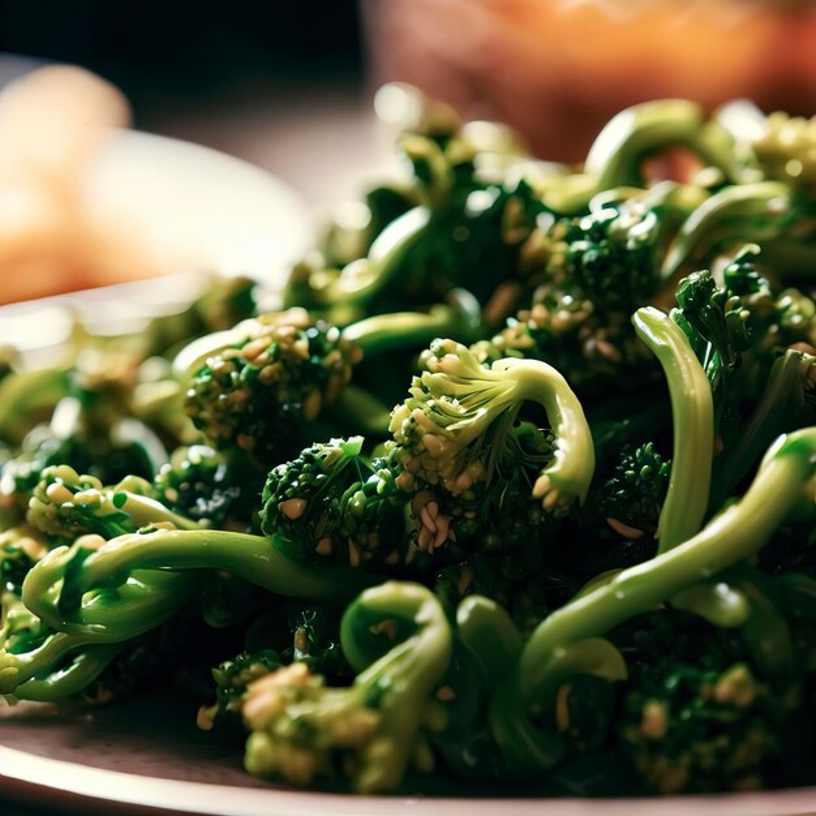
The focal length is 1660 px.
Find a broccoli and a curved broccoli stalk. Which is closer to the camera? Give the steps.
Broccoli: at (295, 374), depth ≈ 33.6 cm
Curved broccoli stalk: at (183, 557), depth ≈ 30.2 cm
Comparison: 30.2 < 33.6
Answer: curved broccoli stalk
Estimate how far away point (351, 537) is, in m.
0.304
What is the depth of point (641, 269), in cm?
33.7
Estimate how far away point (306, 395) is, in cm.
33.7
